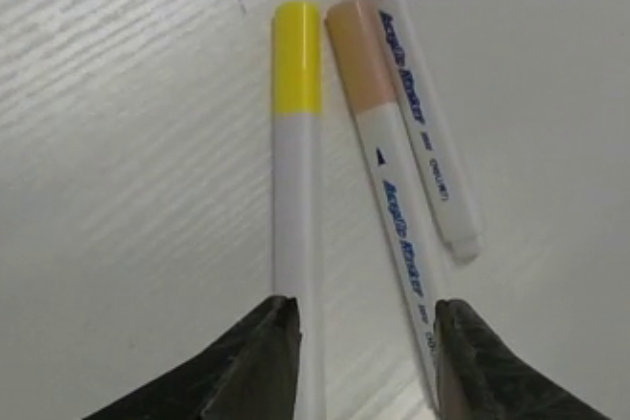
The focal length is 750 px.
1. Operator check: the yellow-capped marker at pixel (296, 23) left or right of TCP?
left
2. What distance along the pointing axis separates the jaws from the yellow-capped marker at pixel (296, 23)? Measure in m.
0.084
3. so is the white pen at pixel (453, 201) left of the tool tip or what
no
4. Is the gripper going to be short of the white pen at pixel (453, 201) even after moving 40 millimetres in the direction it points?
yes
